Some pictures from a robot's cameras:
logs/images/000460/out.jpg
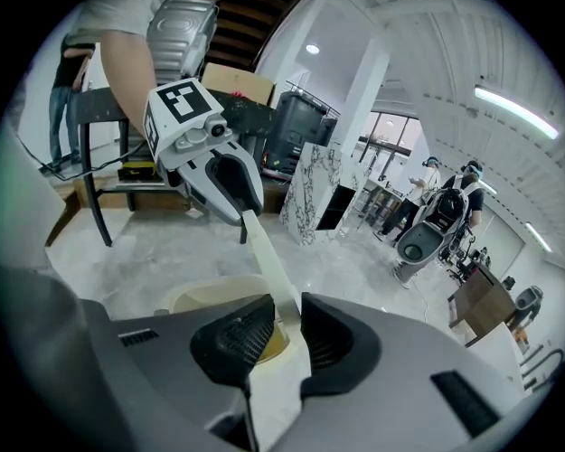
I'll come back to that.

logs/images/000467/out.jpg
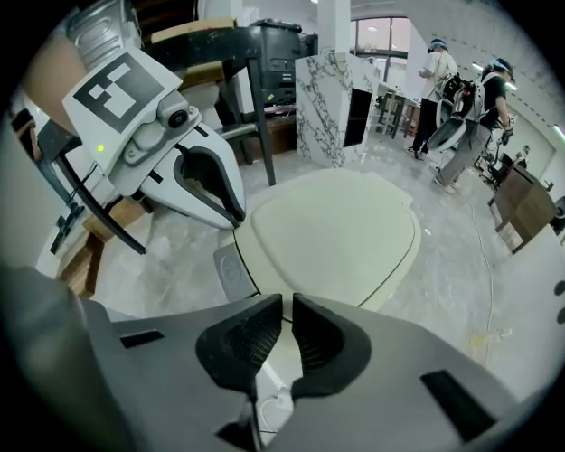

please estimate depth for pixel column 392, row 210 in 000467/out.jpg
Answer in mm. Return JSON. {"estimate_mm": 150}
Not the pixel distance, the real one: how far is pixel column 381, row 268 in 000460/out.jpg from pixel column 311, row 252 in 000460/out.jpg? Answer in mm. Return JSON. {"estimate_mm": 924}
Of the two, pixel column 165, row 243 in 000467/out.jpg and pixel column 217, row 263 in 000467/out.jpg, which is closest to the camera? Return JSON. {"estimate": "pixel column 217, row 263 in 000467/out.jpg"}
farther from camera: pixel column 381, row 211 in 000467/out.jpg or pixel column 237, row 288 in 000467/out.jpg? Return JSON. {"estimate": "pixel column 381, row 211 in 000467/out.jpg"}
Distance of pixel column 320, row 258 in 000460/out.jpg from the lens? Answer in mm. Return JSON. {"estimate_mm": 1164}
